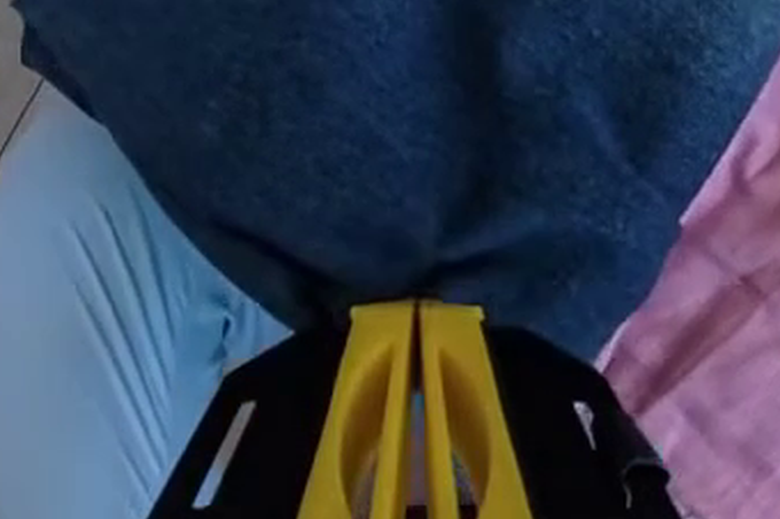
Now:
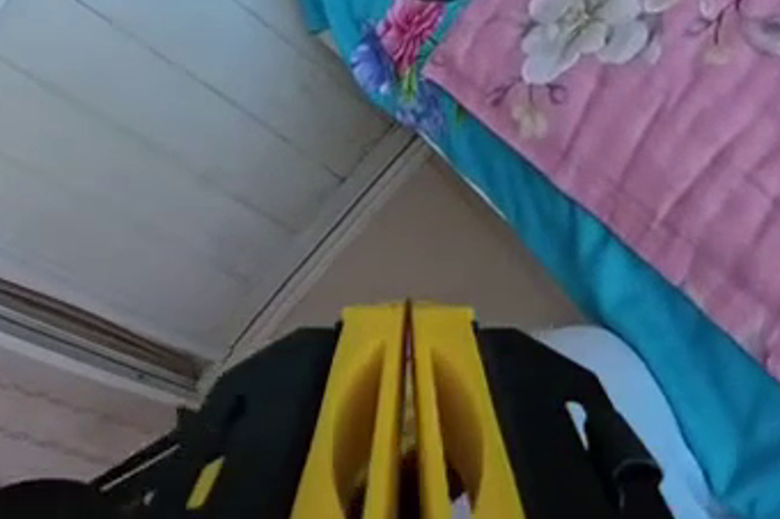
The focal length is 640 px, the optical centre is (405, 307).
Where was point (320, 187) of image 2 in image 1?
[9, 54]
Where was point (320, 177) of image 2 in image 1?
[7, 44]
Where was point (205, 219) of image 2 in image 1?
out of view
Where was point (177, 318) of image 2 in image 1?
out of view
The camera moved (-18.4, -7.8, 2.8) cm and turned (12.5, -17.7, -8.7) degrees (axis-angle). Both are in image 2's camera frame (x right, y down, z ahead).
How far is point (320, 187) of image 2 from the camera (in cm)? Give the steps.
In image 1: (9, 54)
Lens distortion: too large to triangulate
Depth by eye ≈ 147.7 cm
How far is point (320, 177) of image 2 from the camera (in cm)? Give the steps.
In image 1: (7, 44)
Lens distortion: too large to triangulate
Depth by eye ≈ 146.4 cm
